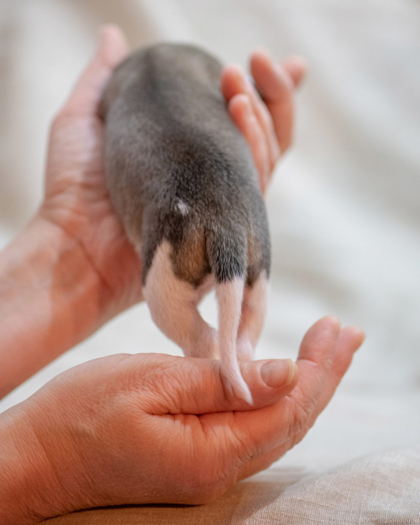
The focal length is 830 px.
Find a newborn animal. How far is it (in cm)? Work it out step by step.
Location: (187, 201)
Edge pixels: (151, 48), (237, 395)
Span in pixels = √((237 - 151)² + (395 - 48)²) = 357 px
Physical span ≈ 15.5 cm
Depth = focal length × physical span / span in pixels = 830 × 15.5 / 357 = 36.0 cm
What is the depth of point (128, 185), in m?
0.401
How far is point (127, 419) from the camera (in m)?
0.313
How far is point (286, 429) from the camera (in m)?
0.328
